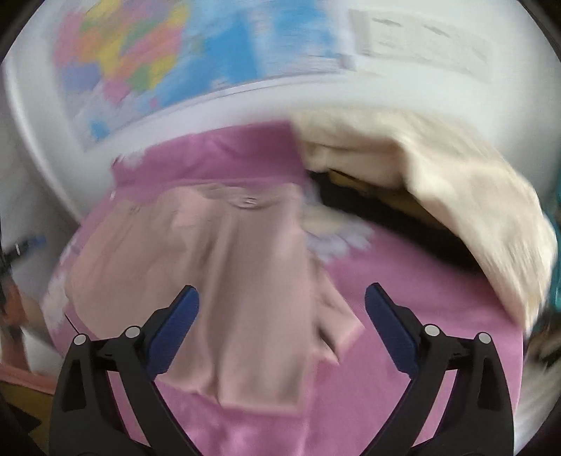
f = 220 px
Prompt: How far from the camera would you say pixel 351,226 is?
Response: 26.8 cm.

Prompt: depth check: pixel 386,132 vs pixel 423,332, which is farther
Response: Pixel 386,132.

Prompt: How far into the scene is pixel 322,50, counting from the camera?
Response: 24.7 cm.

Prompt: Say the depth of pixel 205,156.
Response: 43.3 cm.

Prompt: Which object lies further away from the lens, pixel 242,84 or pixel 356,306?
Response: Pixel 242,84.

Prompt: Can you estimate how far pixel 242,84 is from pixel 322,50?
Response: 15.1 cm.

